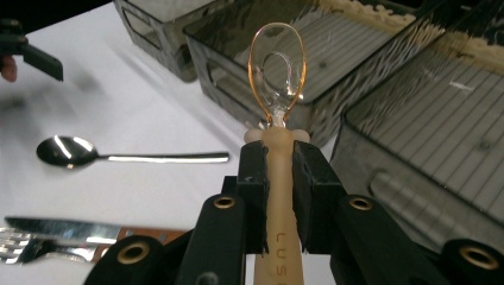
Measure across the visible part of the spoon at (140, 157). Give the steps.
Real size ~ 15.8 cm
Opposite edges: (37, 149), (203, 162)
Size in the image = sqrt((203 - 37)**2 + (162 - 149)**2) = 167 px
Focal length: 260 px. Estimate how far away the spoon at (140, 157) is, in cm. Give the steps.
Depth = focal length * real size / size in the image = 260 * 15.8 / 167 = 24.6 cm
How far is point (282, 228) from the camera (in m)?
0.074
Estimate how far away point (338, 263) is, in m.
0.069
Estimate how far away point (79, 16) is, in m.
0.454
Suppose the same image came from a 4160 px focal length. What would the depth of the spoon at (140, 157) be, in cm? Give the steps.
Depth = focal length * real size / size in the image = 4160 * 15.8 / 167 = 393.6 cm
